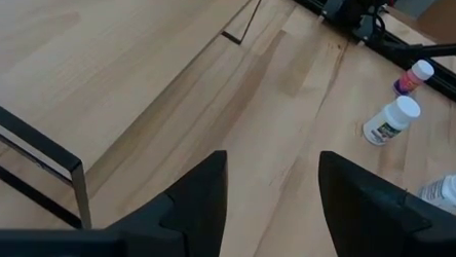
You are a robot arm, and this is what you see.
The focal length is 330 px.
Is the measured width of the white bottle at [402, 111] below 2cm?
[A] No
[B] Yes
A
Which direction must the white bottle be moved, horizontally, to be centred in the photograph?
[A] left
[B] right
A
